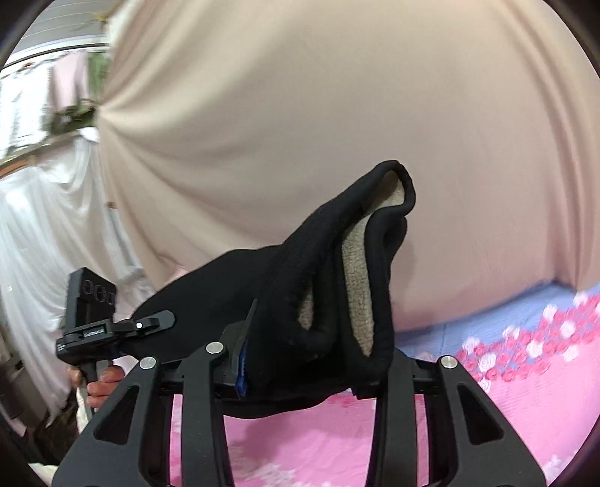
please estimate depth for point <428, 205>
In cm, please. 25.5 centimetres
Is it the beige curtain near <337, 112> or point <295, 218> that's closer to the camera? the beige curtain near <337, 112>
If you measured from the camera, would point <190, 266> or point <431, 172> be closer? point <431, 172>
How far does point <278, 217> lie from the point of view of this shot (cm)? 35.9 centimetres
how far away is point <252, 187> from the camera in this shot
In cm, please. 35.3 centimetres
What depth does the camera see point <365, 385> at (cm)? 6.3 centimetres
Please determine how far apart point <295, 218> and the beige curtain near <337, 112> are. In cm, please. 16.6 centimetres
